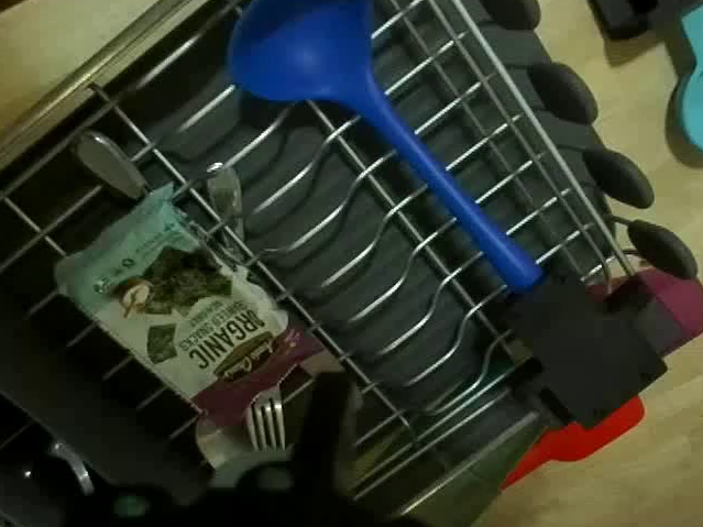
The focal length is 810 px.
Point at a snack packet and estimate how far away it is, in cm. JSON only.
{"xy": [176, 304], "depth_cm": 47.6}
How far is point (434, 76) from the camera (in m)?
0.501
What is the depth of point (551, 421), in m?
0.523
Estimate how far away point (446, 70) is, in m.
0.499
